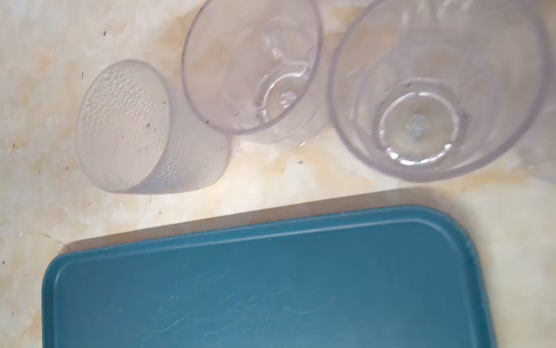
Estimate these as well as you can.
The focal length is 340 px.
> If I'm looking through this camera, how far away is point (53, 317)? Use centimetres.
31.7cm
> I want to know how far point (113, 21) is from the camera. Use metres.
0.350m
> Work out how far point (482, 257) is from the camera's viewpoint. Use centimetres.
22.2cm
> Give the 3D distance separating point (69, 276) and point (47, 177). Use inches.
4.4in
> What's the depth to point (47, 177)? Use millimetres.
355mm
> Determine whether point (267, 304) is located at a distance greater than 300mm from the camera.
No
